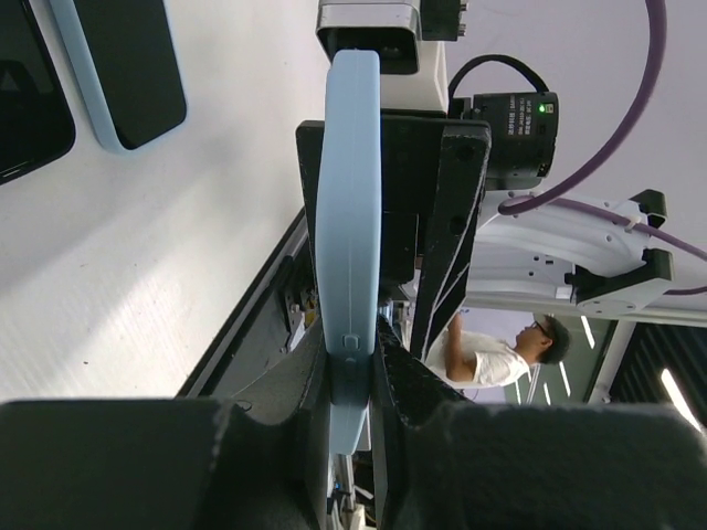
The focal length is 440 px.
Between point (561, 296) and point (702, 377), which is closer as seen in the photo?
point (561, 296)

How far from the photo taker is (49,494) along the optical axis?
3.0cm

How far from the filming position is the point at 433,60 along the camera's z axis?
0.187 meters

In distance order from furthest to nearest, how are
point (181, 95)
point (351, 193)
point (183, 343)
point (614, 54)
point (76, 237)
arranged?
point (614, 54), point (183, 343), point (181, 95), point (76, 237), point (351, 193)

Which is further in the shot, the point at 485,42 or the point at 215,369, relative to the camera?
the point at 485,42

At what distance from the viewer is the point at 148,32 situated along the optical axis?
251mm

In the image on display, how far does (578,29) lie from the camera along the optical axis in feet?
2.075

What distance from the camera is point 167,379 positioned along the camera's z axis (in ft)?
1.034

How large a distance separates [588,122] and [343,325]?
0.744 meters

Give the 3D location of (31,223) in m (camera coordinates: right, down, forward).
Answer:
(-0.148, -0.024, 0.201)

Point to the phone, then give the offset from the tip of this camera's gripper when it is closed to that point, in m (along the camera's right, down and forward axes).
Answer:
(28, 88), offset (-0.136, -0.097, 0.034)

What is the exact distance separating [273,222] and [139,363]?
24.8 centimetres

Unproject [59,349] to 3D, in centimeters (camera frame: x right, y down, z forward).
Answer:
(-14.9, 3.8, 22.1)

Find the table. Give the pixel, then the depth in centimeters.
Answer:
[144, 287], 28.2 centimeters

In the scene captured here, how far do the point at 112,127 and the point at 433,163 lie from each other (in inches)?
6.72

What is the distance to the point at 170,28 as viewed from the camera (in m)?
0.271

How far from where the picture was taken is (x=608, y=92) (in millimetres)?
658

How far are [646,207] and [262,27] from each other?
41.4 cm

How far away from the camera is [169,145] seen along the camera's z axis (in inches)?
11.66

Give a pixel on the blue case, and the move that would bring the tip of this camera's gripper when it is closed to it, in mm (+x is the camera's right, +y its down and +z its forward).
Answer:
(351,221), offset (2, -28, -64)
